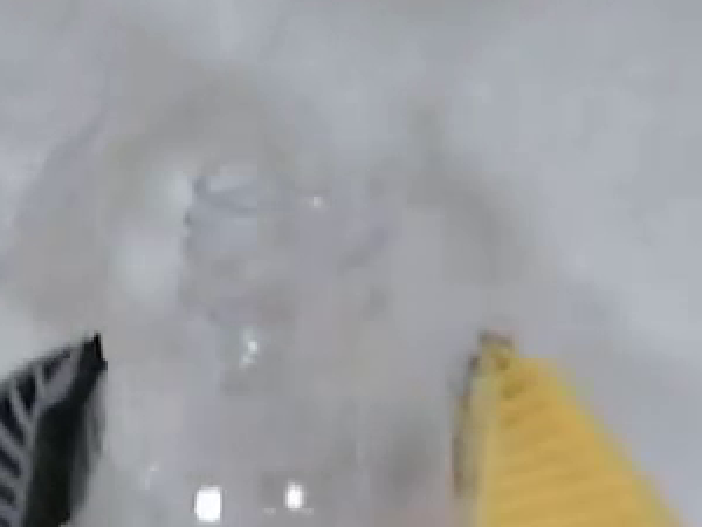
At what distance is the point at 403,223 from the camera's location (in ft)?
0.462

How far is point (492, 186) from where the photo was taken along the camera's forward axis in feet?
0.458

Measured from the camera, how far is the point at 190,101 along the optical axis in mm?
132

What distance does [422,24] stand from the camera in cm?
13.0

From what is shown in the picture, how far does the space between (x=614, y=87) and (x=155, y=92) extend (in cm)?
5.7

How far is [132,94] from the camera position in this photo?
0.430ft

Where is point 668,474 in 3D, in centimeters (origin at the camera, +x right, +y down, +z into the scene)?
(4.5, 3.0, 16.0)

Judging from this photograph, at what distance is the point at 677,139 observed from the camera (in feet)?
0.454

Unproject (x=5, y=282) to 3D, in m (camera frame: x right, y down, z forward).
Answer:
(-0.047, 0.003, 0.141)

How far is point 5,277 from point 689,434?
9.8cm

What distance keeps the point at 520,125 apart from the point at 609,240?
20 millimetres

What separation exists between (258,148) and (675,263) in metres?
0.057

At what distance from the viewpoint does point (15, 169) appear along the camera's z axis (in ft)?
0.440

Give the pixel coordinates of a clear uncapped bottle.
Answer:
(239,244)

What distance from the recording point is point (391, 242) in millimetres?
142
